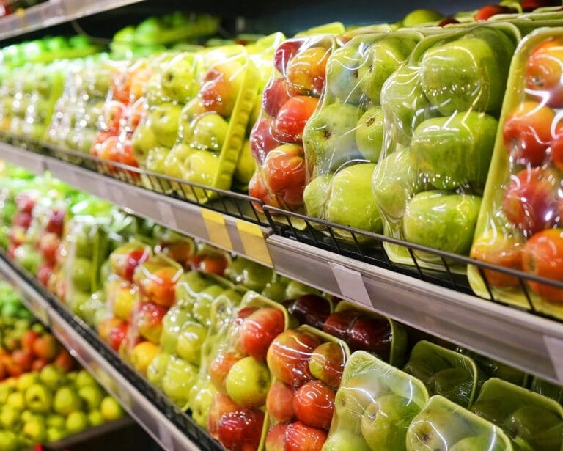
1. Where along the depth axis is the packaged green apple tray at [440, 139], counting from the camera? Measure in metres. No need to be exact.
Close to 0.85 metres.
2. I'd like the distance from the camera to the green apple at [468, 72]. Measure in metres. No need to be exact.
Roughly 0.85 metres from the viewpoint.
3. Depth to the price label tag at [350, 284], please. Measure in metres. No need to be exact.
0.93 metres from the camera.
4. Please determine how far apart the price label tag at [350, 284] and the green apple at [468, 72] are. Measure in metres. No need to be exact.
That's roughly 0.22 metres.
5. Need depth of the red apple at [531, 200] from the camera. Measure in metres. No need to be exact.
Around 0.78 metres.
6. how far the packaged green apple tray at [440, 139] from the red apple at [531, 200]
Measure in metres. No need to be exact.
Somewhere around 0.11 metres.
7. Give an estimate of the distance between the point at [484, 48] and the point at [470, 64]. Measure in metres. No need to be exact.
Estimated: 0.02 metres.
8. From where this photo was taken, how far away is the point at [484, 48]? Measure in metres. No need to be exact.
Somewhere near 0.85 metres.
